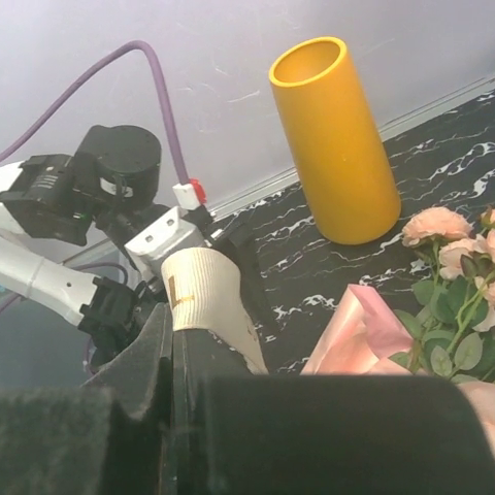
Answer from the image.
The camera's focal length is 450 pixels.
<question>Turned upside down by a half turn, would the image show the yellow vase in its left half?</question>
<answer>yes</answer>
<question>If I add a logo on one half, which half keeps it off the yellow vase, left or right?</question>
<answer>left</answer>
